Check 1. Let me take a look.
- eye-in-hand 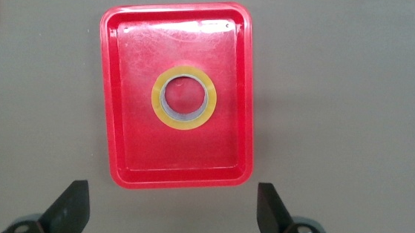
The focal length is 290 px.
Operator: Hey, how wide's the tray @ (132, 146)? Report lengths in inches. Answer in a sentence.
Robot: To fit around the tray @ (132, 146), the fingers should spread 10.4 in.
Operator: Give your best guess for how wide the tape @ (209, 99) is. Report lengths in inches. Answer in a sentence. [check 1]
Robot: The width across the tape @ (209, 99) works out to 4.4 in.
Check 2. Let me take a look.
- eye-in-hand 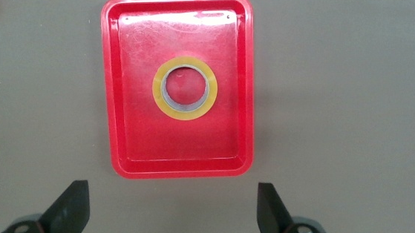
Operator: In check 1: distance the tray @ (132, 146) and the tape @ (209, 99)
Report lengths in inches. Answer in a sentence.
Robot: The segment joining the tray @ (132, 146) and the tape @ (209, 99) has a length of 7.2 in.
